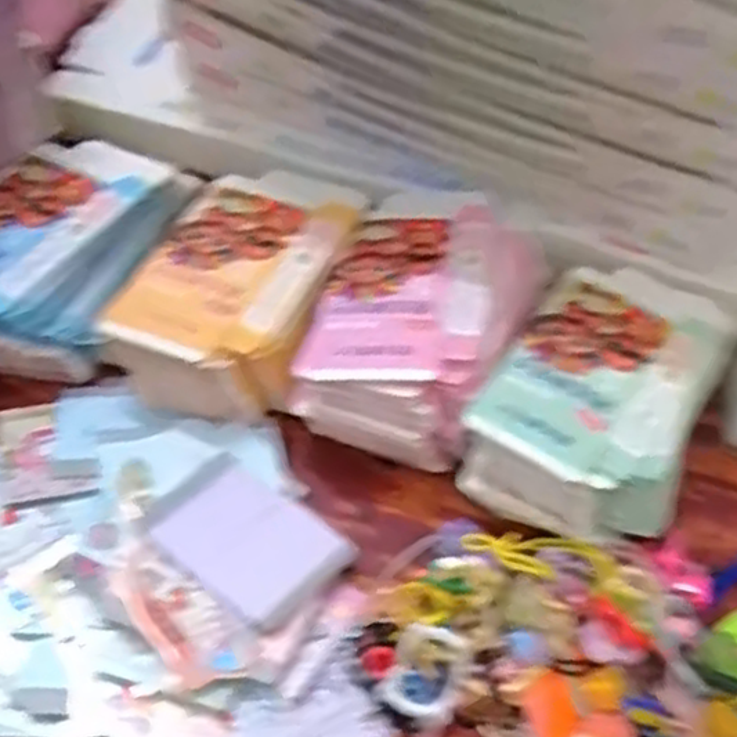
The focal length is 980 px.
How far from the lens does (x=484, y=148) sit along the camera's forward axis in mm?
547

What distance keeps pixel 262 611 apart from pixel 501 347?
6.91 inches

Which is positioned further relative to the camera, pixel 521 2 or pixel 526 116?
pixel 526 116

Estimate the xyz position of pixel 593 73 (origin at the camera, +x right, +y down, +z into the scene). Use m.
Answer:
(0.109, -0.142, 0.479)

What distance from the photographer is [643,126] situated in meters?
0.49

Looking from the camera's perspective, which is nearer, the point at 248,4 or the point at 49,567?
the point at 49,567

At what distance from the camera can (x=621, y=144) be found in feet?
1.65

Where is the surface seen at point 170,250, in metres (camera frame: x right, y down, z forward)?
(-0.106, -0.062, 0.535)

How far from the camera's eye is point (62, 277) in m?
0.51

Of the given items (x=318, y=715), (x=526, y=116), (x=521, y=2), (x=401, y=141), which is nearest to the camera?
(x=318, y=715)

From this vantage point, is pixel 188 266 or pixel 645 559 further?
pixel 188 266

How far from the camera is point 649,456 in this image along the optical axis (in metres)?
0.46

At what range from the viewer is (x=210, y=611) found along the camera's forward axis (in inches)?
17.24

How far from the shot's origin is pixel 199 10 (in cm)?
56.4

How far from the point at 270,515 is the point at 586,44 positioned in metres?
0.27

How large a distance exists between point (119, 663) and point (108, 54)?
0.40 m

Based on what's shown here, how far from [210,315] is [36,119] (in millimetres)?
168

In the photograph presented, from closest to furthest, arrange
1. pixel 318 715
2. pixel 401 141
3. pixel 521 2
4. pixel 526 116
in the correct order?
pixel 318 715
pixel 521 2
pixel 526 116
pixel 401 141

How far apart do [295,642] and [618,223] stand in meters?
0.29

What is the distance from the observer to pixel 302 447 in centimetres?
52.0

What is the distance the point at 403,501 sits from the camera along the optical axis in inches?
20.06

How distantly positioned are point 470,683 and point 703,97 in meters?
0.29

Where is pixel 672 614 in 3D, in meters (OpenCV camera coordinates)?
(0.139, 0.113, 0.436)
